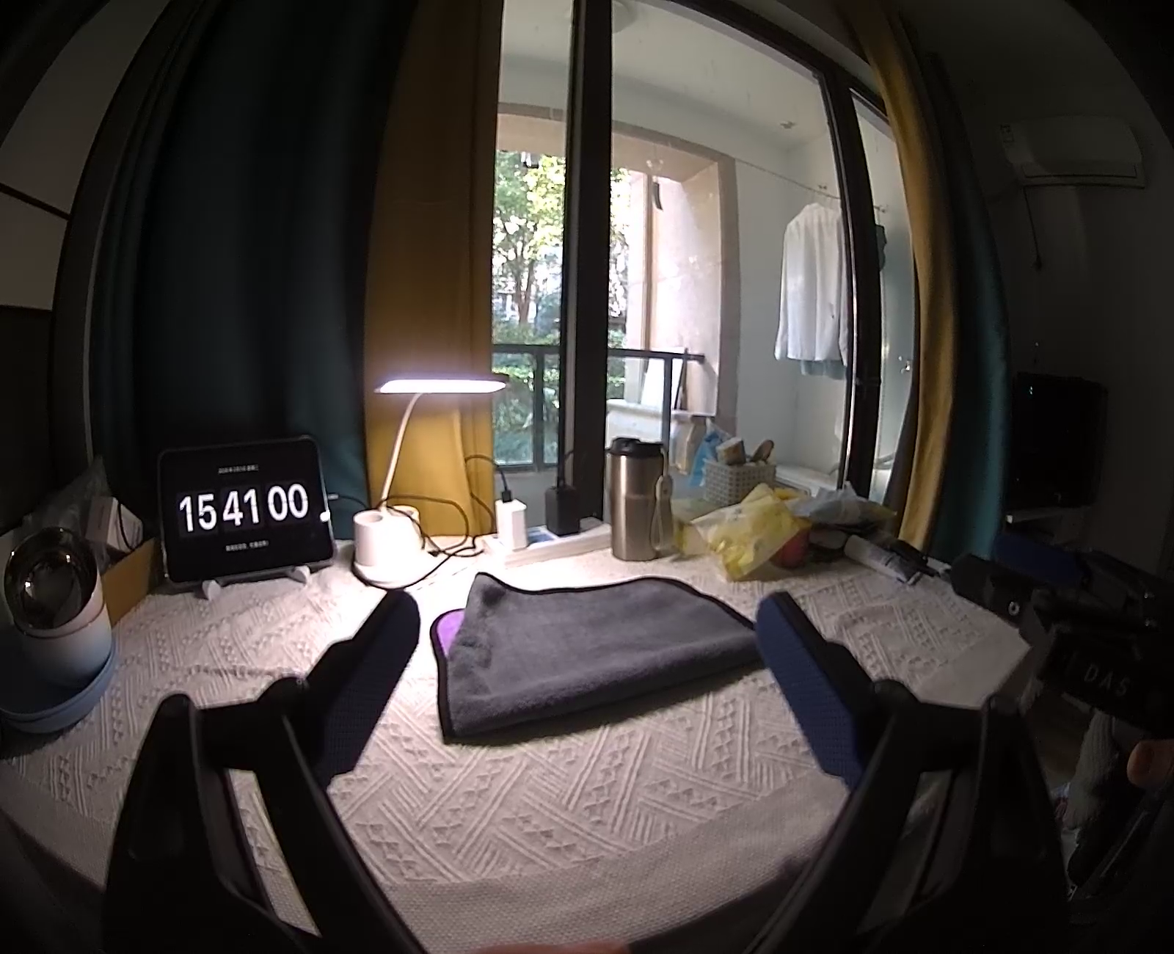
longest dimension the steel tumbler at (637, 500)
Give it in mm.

approx. 167 mm

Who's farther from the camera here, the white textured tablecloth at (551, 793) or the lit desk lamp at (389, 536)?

the lit desk lamp

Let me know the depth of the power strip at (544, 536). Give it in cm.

approx. 64.2 cm

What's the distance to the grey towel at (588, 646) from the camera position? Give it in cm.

approx. 39.4 cm

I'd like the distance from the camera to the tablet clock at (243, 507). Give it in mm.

approx. 463 mm

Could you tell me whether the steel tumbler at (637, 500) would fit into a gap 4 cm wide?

no

